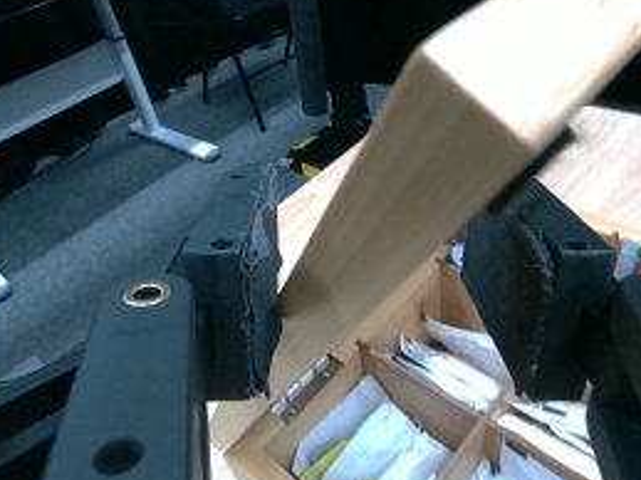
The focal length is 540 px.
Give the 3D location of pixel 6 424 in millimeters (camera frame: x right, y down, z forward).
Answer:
(-38, 22, 67)

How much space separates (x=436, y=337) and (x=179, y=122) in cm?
205.0

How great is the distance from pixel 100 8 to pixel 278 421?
75.37 inches

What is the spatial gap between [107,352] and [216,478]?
0.888 ft

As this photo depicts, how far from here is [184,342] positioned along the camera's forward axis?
0.214 ft

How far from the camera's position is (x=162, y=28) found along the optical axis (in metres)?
2.23

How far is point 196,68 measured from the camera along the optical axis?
7.963 ft

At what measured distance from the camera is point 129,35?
2.14 m

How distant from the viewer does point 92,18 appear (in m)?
1.91

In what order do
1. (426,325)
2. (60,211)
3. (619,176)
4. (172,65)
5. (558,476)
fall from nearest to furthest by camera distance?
1. (558,476)
2. (426,325)
3. (619,176)
4. (60,211)
5. (172,65)

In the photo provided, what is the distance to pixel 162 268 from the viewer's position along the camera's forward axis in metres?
1.50

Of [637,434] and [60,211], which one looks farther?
[60,211]

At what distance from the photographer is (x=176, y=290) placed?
0.07 metres

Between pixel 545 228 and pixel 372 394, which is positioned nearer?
pixel 545 228

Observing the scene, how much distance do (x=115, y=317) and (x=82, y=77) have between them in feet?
6.73

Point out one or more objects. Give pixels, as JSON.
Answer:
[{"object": "lid", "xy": [503, 72]}]

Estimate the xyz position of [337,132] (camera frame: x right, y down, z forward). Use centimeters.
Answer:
(5.7, -34.4, 170.1)

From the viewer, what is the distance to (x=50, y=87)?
1.80 m
